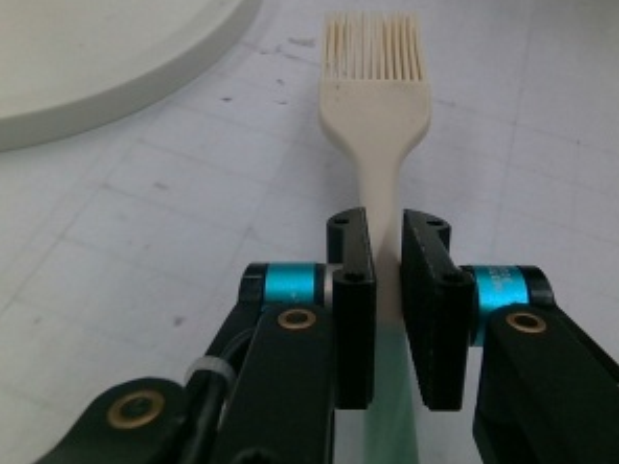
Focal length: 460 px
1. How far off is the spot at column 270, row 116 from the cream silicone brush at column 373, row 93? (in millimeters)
Approx. 48 millimeters.
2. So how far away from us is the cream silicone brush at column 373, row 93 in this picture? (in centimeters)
Approx. 12.5 centimeters.
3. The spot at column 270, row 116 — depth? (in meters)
Approx. 0.161 meters.
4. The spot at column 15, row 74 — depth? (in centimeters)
Approx. 15.0 centimeters.
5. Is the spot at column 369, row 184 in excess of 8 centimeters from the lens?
Yes.
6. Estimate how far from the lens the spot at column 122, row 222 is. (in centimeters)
Approx. 13.6 centimeters.
